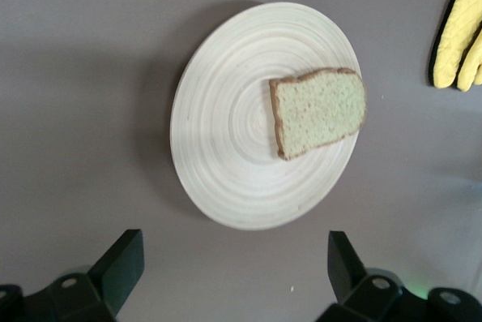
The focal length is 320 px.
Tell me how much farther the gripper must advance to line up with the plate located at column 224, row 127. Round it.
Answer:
roughly 25 centimetres
